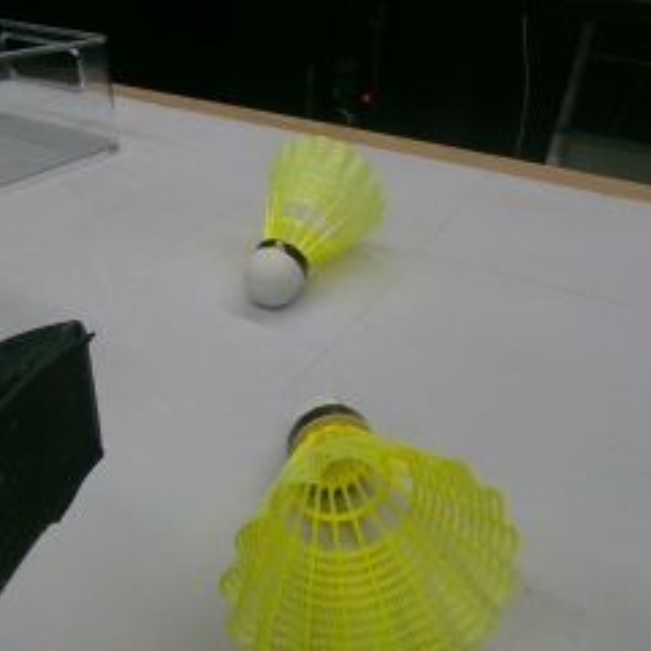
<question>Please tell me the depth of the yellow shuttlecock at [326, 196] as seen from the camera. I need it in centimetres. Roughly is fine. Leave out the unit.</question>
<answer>28</answer>
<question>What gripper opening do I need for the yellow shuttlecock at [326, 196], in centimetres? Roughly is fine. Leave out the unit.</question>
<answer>5</answer>
